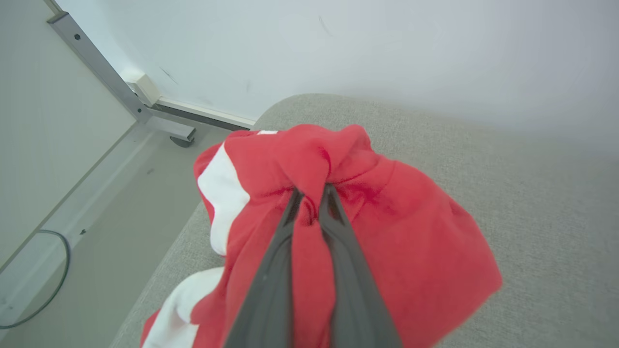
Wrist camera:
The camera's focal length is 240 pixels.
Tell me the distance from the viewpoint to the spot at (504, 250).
19.1 cm
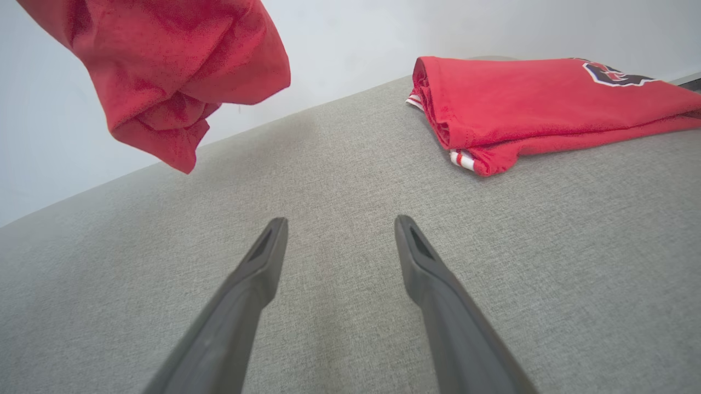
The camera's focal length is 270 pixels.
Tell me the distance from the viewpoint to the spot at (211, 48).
18.6 cm
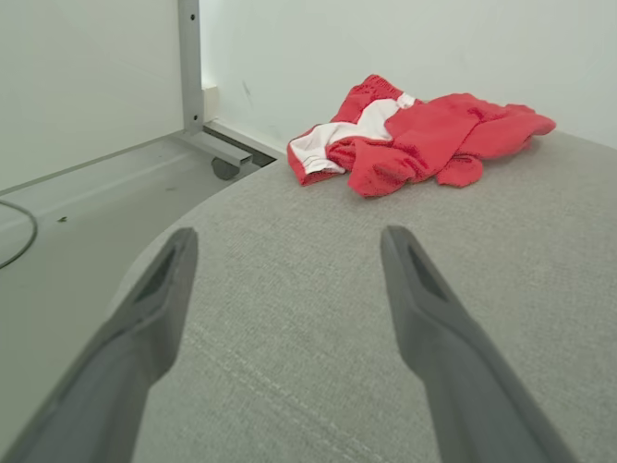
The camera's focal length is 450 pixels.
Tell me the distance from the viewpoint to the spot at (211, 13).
95.4 cm
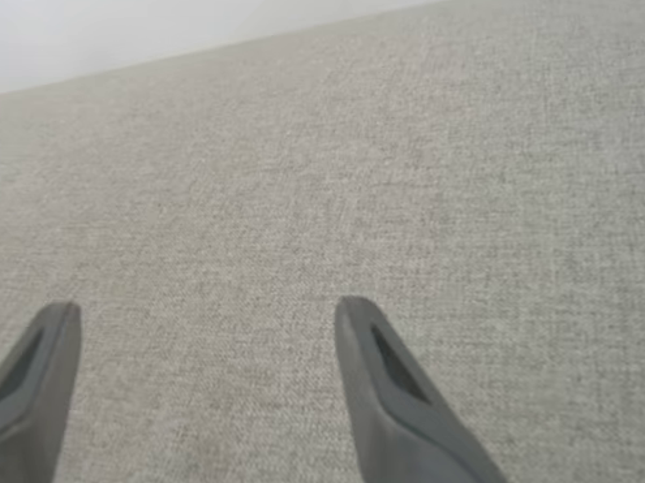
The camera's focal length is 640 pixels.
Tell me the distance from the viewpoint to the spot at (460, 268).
15.8 cm
